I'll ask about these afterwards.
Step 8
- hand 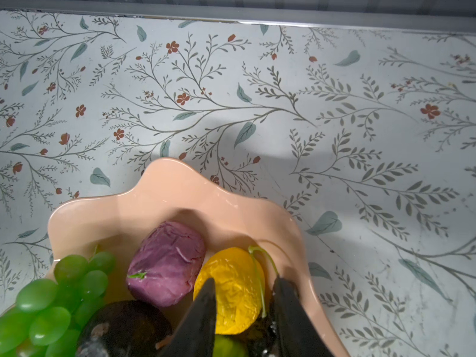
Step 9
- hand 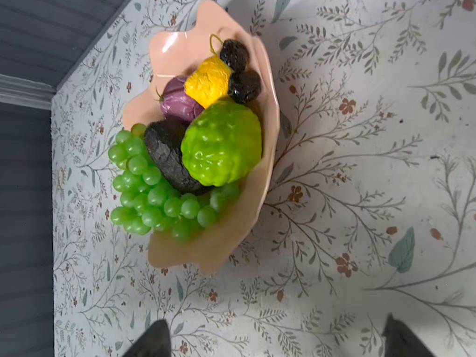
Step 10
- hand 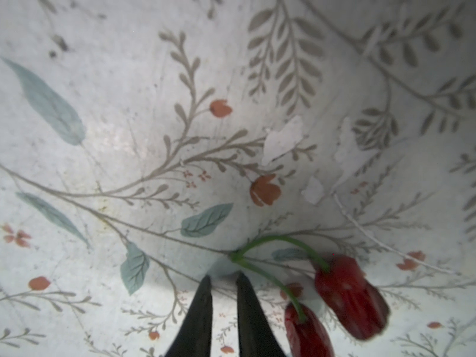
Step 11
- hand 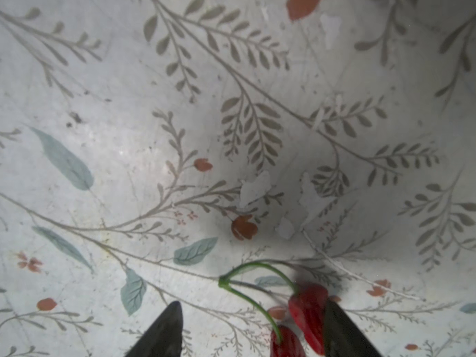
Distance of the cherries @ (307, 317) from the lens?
10.2 cm
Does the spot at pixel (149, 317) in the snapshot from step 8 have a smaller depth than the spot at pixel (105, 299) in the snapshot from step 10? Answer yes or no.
no
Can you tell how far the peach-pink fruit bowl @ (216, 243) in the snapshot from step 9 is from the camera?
31.1 cm
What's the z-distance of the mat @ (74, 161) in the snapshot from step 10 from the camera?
6.4 cm
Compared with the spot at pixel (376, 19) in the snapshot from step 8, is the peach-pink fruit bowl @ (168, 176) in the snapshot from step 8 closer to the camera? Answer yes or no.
yes
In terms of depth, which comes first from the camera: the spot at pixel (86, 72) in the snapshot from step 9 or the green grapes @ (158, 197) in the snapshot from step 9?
the green grapes @ (158, 197) in the snapshot from step 9
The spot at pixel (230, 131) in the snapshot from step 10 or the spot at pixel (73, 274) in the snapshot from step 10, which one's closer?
the spot at pixel (230, 131) in the snapshot from step 10
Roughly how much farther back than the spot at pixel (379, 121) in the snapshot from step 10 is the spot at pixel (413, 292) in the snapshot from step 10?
4.1 cm
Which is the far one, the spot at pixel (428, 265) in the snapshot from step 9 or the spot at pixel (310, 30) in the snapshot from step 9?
the spot at pixel (310, 30) in the snapshot from step 9
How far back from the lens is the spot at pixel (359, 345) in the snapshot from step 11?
6.5 cm
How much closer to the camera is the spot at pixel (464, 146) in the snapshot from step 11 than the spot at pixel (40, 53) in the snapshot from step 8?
23.4 cm
